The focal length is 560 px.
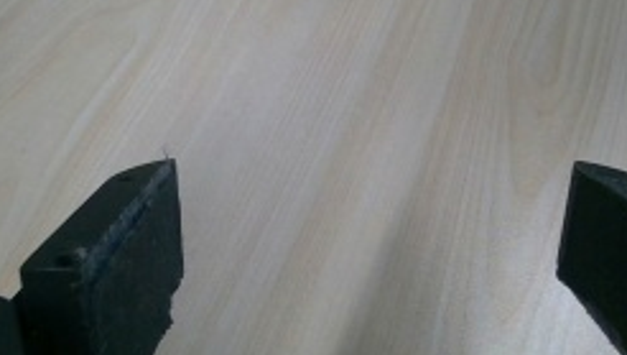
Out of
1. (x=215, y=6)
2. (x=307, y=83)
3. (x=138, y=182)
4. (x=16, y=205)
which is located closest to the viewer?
(x=138, y=182)

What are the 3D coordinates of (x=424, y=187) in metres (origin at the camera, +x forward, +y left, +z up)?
(0.190, -0.038, -0.003)

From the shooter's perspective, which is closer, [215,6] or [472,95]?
[472,95]

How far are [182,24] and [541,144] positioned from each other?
0.491ft

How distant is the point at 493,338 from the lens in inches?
6.51

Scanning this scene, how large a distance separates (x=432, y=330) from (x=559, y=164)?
7.7cm

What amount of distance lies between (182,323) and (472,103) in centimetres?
12.9

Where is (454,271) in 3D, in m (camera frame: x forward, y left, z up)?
(0.176, -0.045, -0.030)

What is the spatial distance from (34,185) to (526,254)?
0.168m

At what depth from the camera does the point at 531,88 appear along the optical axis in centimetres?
21.0

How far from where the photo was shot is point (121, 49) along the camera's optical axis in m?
0.223

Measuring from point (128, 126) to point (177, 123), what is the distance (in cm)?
1.8

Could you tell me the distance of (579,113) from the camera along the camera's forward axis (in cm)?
20.4

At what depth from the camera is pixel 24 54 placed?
8.76 inches

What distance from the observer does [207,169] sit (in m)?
0.195

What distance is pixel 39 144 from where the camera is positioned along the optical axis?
7.93 inches

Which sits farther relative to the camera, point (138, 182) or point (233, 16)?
point (233, 16)

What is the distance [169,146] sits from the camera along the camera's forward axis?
200 millimetres

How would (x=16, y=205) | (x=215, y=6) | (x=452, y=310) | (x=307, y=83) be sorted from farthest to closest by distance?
(x=215, y=6), (x=307, y=83), (x=16, y=205), (x=452, y=310)

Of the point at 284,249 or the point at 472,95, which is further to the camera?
the point at 472,95

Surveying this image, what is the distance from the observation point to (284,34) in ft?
0.740

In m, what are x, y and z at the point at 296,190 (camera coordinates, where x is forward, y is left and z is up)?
(0.191, 0.006, -0.004)

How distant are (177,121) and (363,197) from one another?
0.075 metres
